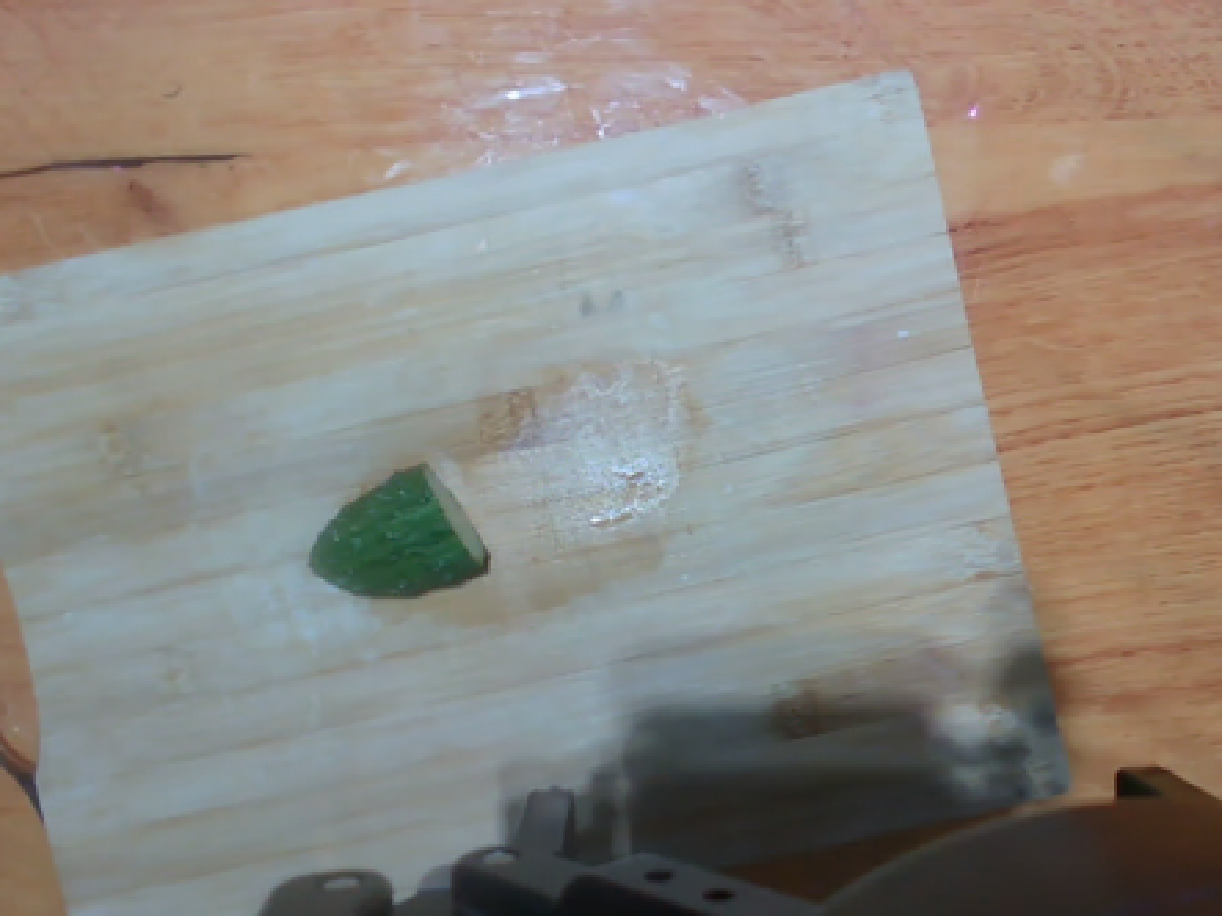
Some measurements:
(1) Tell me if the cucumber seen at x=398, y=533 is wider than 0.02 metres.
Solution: Yes
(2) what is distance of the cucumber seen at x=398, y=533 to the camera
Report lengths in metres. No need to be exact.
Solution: 0.37 metres, roughly.
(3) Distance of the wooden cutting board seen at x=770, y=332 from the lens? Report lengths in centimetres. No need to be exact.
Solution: It's about 41 centimetres away.
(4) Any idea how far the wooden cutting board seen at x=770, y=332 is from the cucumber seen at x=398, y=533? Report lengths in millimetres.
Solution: Approximately 137 millimetres.
